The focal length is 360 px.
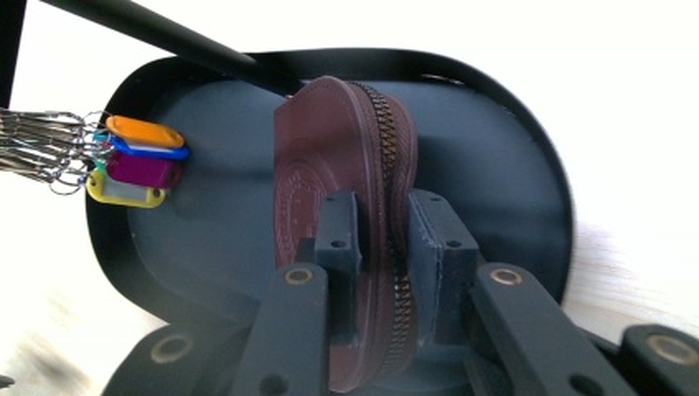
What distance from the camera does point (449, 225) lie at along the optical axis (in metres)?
0.085

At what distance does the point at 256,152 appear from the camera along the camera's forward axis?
21.3cm

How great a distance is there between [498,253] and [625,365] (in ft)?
0.310

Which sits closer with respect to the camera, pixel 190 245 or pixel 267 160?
pixel 267 160

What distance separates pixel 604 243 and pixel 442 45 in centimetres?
10.7

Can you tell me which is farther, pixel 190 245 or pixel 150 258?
pixel 150 258

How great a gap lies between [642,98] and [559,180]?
0.040m

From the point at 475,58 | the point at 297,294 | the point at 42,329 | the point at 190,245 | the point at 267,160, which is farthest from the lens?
the point at 42,329

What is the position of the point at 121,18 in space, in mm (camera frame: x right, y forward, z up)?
(-77, 121, 61)

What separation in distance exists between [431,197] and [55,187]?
0.374 metres

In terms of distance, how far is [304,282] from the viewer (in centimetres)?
6.9

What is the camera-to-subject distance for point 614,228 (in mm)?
131

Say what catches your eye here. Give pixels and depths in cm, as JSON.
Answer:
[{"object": "brown zippered pouch", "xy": [347, 183], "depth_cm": 11.8}, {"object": "black oval tray", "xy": [530, 149], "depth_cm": 14.2}]

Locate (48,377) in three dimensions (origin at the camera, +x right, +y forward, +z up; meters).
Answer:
(-0.270, 0.320, -0.161)

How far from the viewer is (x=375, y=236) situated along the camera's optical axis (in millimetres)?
103

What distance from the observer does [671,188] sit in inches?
4.89

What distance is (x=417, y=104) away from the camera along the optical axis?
165 millimetres

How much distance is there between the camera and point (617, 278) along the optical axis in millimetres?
130
